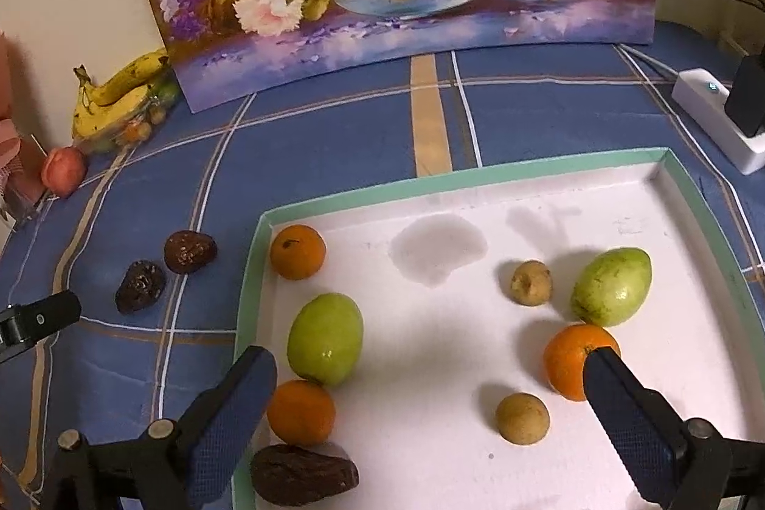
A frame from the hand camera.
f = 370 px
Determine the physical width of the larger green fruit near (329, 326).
1.5 in

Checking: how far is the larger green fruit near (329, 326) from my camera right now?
6.9 in

